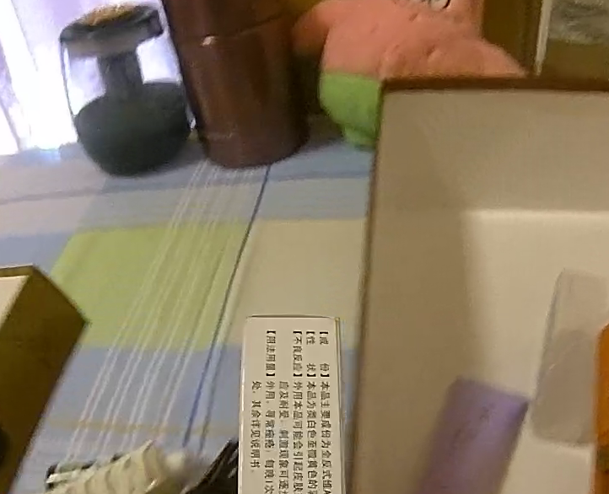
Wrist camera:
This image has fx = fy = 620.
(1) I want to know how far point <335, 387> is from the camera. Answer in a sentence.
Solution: The depth is 13.9 centimeters.
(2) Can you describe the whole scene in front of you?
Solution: I see a table covered with a checked cloth in blue, green and cream. An open box with a pale interior is on the right, holding a purple item and a clear plastic one, and a small white carton with Chinese text stands near the bottom. At the back are a dark rounded object, a brown cylinder and a pink and green plush toy.
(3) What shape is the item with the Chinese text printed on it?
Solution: It is a slim rectangular box.
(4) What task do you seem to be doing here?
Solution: Possibly sorting or packing small items
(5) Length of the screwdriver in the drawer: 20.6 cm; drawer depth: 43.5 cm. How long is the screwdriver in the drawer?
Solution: 20.6 cm
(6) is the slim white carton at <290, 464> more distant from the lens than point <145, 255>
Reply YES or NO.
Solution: NO
